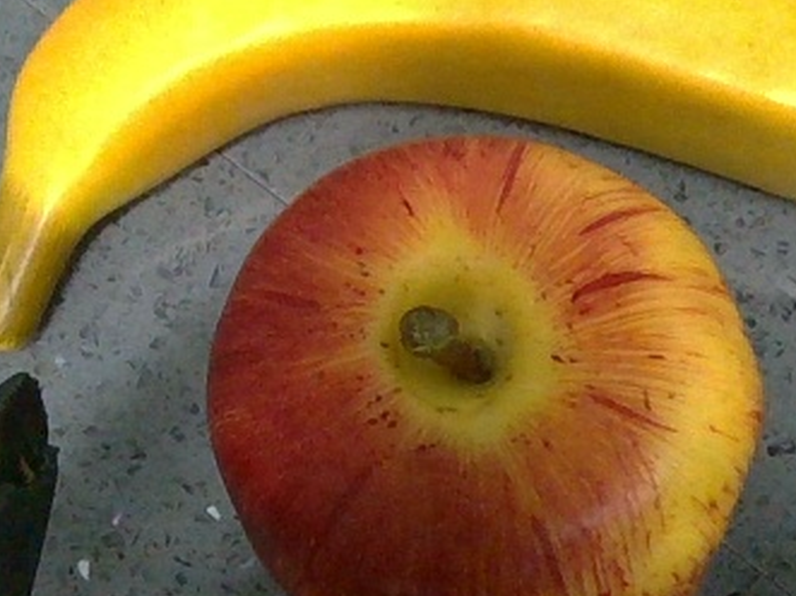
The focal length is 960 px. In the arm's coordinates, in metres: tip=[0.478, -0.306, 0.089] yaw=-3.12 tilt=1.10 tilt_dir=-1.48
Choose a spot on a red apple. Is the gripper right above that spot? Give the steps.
Red apple: at (489, 400)
Where the gripper would land: (427, 400)
Error right in the picture ≈ 0.006 m
Error up in the picture ≈ 0.000 m
Picture right, in the arm's axes = (cos(yaw), sin(yaw)) = (cos(-3.12), sin(-3.12)) = (-1.000, -0.022)
Picture up, in the arm's axes = (-sin(yaw), cos(yaw)) = (0.022, -1.000)
Move = error right × picture right + error up × picture up = 0.006 × (-1.000, -0.022) + 0.000 × (0.022, -1.000) = (-0.006, 0.000) m
Goal = tip + move = (0.478, -0.306) + (-0.006, 0.000) = (0.472, -0.306) m
Distance to move = √((-0.006)² + 0.000²) = 0.006 m
Lined up (within 0.02 m)? 0.006 < 0.02, so yes
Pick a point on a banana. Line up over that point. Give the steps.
Banana: at (532, 37)
Where the gripper would land: (427, 400)
Error right in the picture ≈ 0.020 m
Error up in the picture ≈ 0.074 m
Picture right, in the arm's axes = (cos(yaw), sin(yaw)) = (cos(-3.12), sin(-3.12)) = (-1.000, -0.022)
Picture up, in the arm's axes = (-sin(yaw), cos(yaw)) = (0.022, -1.000)
Move = error right × picture right + error up × picture up = 0.020 × (-1.000, -0.022) + 0.074 × (0.022, -1.000) = (-0.018, -0.074) m
Goal = tip + move = (0.478, -0.306) + (-0.018, -0.074) = (0.460, -0.380) m
Distance to move = √((-0.018)² + (-0.074)²) = 0.076 m
Already lined up (within 0.02 m)? 0.076 ≥ 0.02, so no
